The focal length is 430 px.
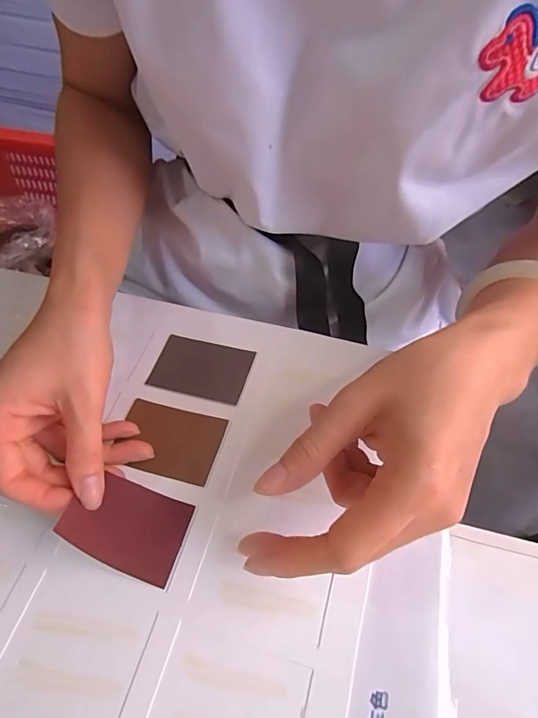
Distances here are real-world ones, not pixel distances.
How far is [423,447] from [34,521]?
8.63 inches

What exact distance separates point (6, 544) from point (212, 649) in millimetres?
133

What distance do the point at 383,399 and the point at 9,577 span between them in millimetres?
222

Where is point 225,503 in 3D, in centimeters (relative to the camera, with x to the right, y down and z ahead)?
(-2.6, 8.7, 24.7)

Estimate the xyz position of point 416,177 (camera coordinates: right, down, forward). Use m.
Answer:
(0.076, -0.093, 0.247)

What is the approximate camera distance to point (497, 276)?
287 mm

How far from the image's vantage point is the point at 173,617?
20.9 centimetres

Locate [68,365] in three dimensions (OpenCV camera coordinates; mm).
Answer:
(-106, 4, 221)

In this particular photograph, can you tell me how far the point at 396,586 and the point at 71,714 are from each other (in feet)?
0.57

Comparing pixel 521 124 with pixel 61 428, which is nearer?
pixel 521 124

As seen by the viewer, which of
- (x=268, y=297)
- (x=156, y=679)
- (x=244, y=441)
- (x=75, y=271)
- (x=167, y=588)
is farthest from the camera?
(x=268, y=297)

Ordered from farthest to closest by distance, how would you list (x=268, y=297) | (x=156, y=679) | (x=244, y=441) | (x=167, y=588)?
(x=268, y=297)
(x=244, y=441)
(x=167, y=588)
(x=156, y=679)

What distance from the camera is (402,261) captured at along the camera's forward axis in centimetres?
36.2

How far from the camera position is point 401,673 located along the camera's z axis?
7.90 inches

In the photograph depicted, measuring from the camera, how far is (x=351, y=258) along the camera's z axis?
0.34m

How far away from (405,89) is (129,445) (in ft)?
0.75

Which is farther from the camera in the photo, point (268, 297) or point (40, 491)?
point (268, 297)

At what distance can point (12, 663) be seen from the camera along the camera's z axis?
7.66 inches

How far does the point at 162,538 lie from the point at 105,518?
3.4cm

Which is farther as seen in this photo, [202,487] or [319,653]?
[202,487]

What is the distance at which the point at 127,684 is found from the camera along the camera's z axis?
190mm

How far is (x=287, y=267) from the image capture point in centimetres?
33.0

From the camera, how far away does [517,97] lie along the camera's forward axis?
0.21m
